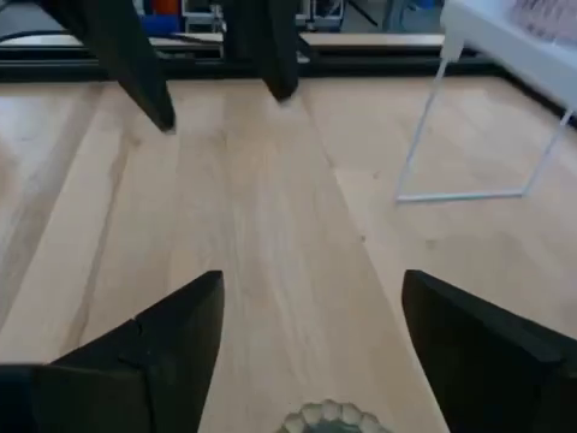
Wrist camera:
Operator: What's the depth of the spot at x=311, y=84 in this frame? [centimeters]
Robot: 50.9 cm.
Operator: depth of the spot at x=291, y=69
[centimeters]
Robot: 12.3 cm.
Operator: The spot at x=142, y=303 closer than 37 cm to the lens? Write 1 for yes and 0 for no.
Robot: 1
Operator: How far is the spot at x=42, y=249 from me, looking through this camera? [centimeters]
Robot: 26.8 cm.
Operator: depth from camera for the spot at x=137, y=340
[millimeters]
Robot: 65 mm.
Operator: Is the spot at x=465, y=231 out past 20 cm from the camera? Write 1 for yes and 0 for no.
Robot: 1
